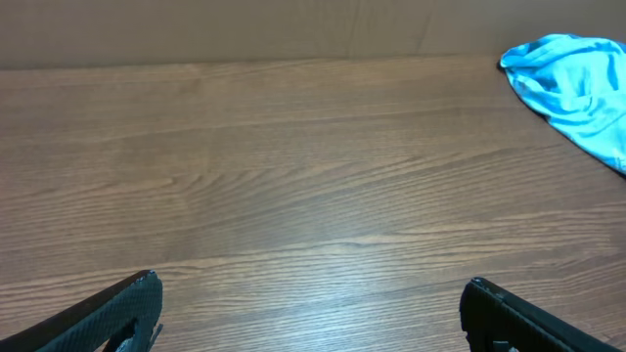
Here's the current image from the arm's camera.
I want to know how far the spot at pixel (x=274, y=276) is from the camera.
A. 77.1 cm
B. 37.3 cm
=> B. 37.3 cm
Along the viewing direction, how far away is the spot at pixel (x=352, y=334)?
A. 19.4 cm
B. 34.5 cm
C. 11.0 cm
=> B. 34.5 cm
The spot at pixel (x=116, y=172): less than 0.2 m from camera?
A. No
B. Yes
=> A. No
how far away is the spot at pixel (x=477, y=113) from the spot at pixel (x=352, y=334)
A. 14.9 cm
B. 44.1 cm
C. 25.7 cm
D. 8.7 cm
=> B. 44.1 cm
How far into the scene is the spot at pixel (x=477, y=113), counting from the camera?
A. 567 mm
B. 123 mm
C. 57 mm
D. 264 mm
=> A. 567 mm
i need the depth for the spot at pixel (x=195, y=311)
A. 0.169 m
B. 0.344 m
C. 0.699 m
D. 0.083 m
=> B. 0.344 m
